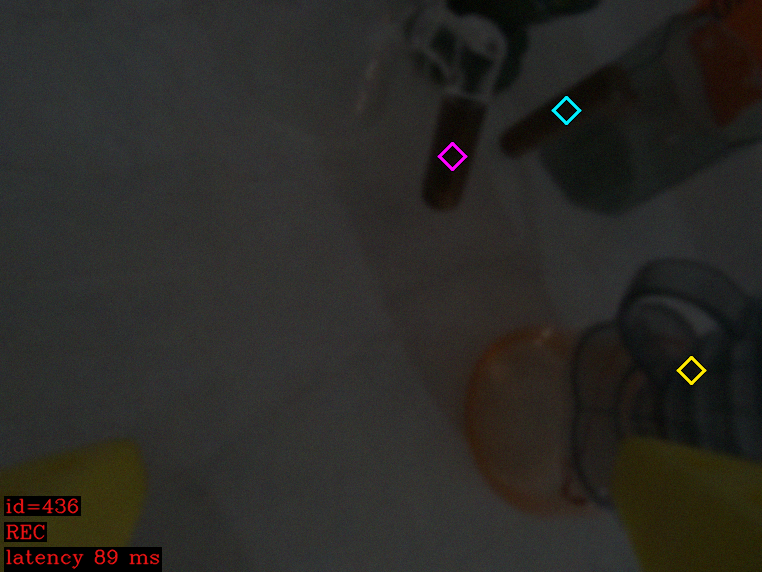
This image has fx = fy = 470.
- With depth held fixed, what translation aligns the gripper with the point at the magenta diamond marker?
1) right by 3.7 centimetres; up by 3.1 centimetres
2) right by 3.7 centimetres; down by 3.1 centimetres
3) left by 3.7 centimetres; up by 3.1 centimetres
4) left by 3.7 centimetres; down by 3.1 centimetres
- 1
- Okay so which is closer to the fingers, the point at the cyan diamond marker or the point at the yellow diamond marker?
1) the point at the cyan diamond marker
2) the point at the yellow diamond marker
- 2
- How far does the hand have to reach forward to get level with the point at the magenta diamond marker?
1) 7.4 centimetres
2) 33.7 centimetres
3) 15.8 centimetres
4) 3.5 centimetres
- 3
